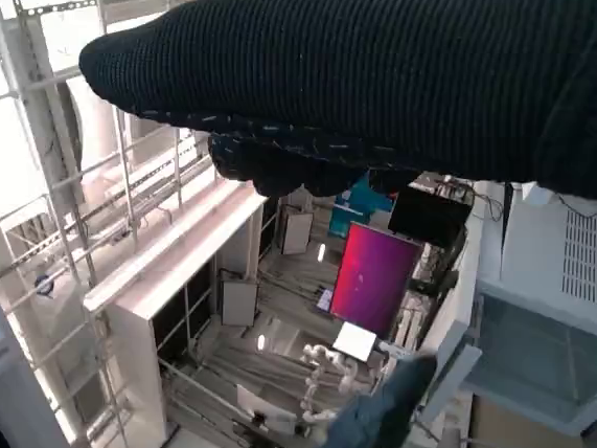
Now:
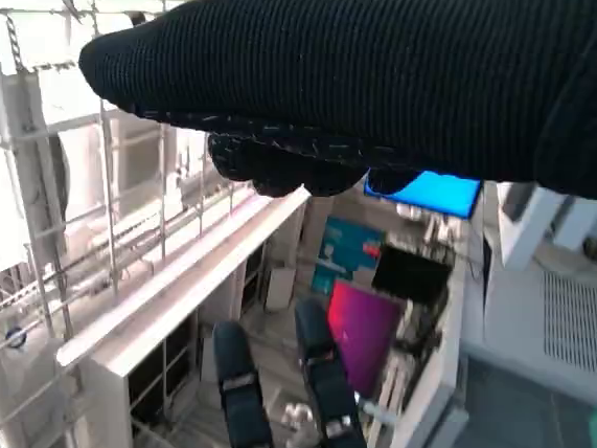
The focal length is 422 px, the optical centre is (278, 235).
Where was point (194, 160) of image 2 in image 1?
hidden
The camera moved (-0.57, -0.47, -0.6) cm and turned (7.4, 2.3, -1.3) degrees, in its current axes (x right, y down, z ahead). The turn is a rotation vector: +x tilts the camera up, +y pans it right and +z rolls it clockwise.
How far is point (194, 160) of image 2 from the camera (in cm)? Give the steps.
Same point in image 1: hidden, so can't triangulate
Depth ≈ 366.6 cm
